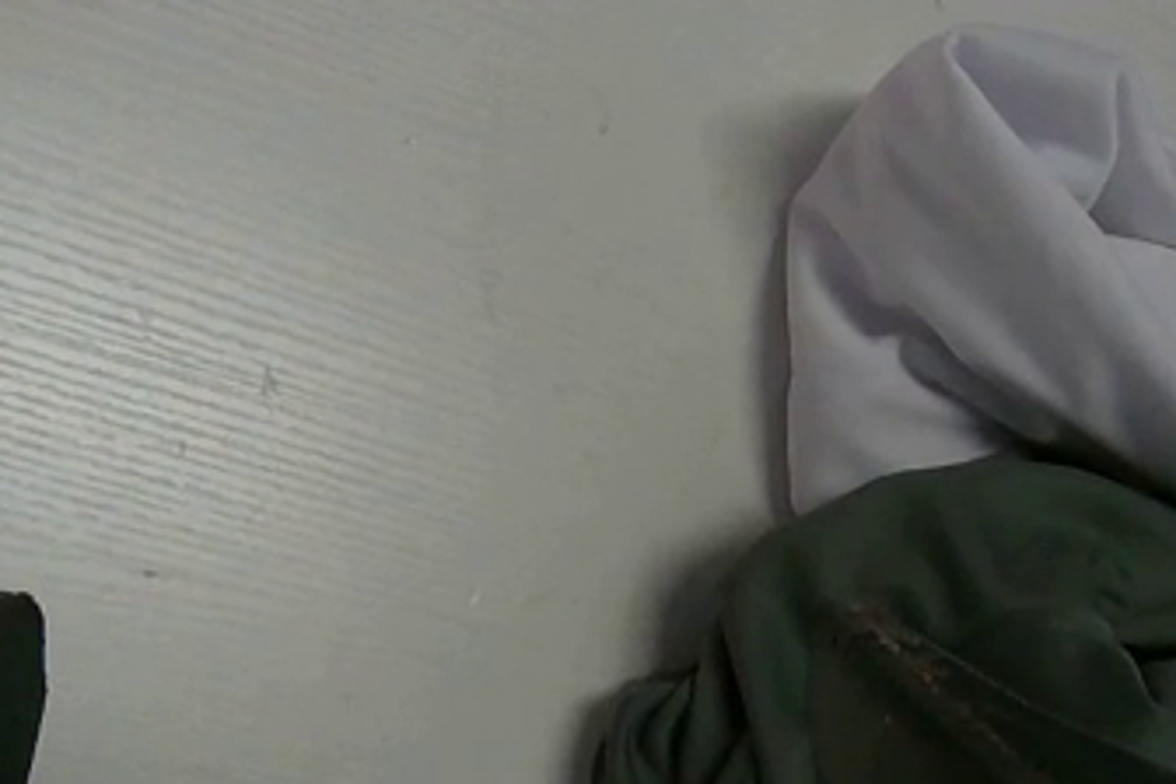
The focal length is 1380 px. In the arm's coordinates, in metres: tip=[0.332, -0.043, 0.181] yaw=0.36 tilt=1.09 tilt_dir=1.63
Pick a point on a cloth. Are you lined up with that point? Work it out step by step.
Cloth: pixel (1020, 271)
Going straight down, the gripper lands at: (61, 639)
Gap right in the image ≈ 0.211 m
Gap up in the image ≈ 0.092 m
Image right, in the arm's axes = (cos(yaw), sin(yaw)) = (cos(0.36), sin(0.36)) = (0.936, 0.352)
Image up, in the arm's axes = (-sin(yaw), cos(yaw)) = (-0.352, 0.936)
Move = gap right · image right + gap up · image up = 0.211 · (0.936, 0.352) + 0.092 · (-0.352, 0.936) = (0.165, 0.160) m
Target = tip + move = (0.332, -0.043) + (0.165, 0.160) = (0.497, 0.117) m
Length of the move = √(0.165² + 0.160²) = 0.230 m
Lined up (within 0.02 m)? 0.230 ≥ 0.02, so no
